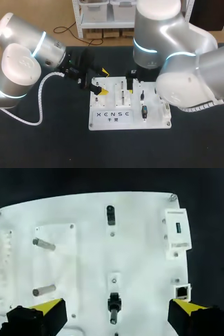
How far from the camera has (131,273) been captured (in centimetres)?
16.1

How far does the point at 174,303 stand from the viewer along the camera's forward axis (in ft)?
0.292

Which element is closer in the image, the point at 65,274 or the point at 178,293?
the point at 178,293

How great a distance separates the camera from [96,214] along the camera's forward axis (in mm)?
174

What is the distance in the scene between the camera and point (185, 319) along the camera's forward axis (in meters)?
0.071

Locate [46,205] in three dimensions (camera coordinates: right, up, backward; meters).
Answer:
(-0.092, 0.064, -0.181)

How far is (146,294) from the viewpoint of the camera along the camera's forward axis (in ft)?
0.514

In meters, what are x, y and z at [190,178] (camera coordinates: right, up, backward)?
(0.121, 0.116, -0.183)

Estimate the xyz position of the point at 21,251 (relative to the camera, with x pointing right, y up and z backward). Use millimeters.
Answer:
(-124, 0, -172)

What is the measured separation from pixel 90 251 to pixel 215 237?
17.1cm

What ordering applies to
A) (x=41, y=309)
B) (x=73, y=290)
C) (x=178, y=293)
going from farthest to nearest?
(x=73, y=290)
(x=178, y=293)
(x=41, y=309)

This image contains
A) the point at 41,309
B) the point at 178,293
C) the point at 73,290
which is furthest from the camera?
the point at 73,290

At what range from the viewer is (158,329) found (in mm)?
150

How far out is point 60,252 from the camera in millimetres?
168

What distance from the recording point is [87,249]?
16.8 cm

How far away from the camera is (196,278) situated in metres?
0.162

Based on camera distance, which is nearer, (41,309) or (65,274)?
(41,309)

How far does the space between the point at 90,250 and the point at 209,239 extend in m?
0.159

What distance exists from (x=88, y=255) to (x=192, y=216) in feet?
0.482

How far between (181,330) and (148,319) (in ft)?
0.270

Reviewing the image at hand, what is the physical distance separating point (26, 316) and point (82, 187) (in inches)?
6.92

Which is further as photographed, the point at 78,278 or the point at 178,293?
the point at 78,278

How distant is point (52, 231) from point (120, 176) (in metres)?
0.120
